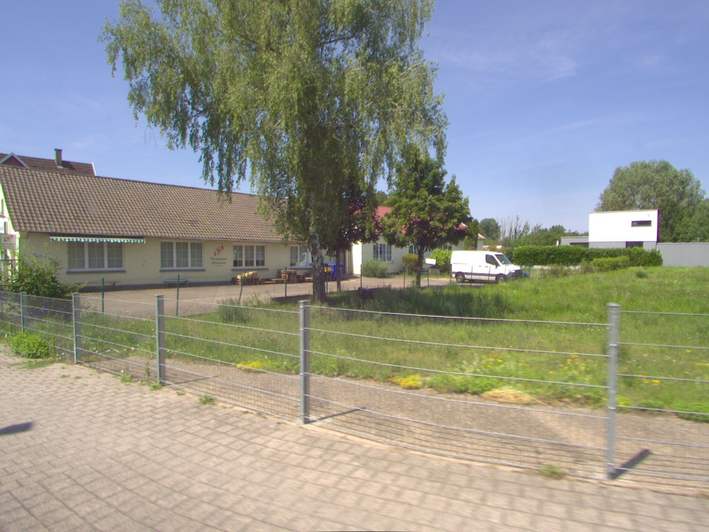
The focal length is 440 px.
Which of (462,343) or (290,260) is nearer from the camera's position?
(462,343)

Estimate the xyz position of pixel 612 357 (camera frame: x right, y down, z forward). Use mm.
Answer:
(4156, 1419, 6922)

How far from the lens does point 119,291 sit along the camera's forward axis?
23081 millimetres

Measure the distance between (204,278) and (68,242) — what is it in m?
7.52

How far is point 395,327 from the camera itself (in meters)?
11.7

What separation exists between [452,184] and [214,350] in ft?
67.9

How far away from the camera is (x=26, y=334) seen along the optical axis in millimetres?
8369

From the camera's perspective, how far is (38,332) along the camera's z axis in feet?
26.5

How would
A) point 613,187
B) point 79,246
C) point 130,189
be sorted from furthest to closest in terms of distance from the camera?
1. point 613,187
2. point 130,189
3. point 79,246

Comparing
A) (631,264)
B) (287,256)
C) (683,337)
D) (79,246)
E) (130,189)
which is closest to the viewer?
(683,337)

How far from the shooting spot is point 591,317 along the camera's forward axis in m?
15.4

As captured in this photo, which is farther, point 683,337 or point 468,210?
point 468,210

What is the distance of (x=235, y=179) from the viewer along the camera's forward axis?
14.3 metres

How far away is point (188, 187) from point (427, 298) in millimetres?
22674

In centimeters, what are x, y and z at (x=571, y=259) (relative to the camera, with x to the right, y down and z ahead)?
(2722, -77, 5406)

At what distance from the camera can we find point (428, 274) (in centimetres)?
4104

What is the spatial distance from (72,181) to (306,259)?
15.6 meters

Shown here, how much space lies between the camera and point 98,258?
23.7 metres

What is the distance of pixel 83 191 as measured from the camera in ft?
85.2

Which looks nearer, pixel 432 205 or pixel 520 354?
pixel 520 354

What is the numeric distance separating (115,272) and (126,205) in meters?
4.57

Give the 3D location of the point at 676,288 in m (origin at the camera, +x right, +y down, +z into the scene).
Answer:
(19.28, 1.30, 25.74)

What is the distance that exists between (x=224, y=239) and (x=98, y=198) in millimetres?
7399
